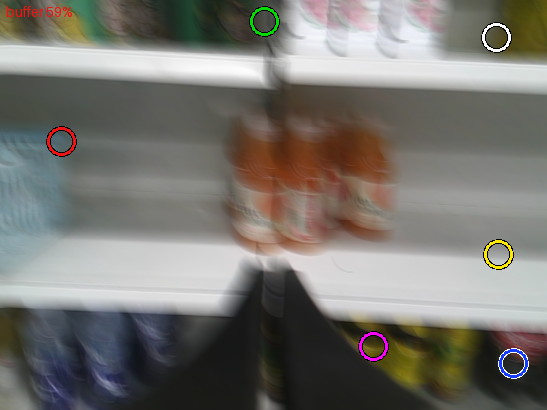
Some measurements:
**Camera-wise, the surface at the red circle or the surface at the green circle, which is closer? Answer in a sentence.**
Of the surface at the green circle and the surface at the red circle, the one nearer the lens is the surface at the red circle.

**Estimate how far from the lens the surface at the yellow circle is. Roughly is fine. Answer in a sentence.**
Judging by eye, the surface at the yellow circle is 688 millimeters from the camera.

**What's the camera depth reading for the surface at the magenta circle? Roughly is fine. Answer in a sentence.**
Along the camera's viewing axis, the surface at the magenta circle is 666 millimeters out.

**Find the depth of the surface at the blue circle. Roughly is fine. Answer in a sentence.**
Along the camera's viewing axis, the surface at the blue circle is 744 millimeters out.

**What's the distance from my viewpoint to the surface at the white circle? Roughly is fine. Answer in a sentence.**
Judging by eye, the surface at the white circle is 755 millimeters from the camera.

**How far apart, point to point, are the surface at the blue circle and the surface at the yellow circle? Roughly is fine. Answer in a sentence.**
distance from the surface at the blue circle to the surface at the yellow circle is roughly 212 millimeters

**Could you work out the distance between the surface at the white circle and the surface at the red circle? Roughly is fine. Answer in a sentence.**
In the real scene, the surface at the white circle and the surface at the red circle are separated by 750 millimeters, point to point.

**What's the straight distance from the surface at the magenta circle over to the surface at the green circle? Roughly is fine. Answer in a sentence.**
A straight line from the surface at the magenta circle to the surface at the green circle would be 583 millimeters long.

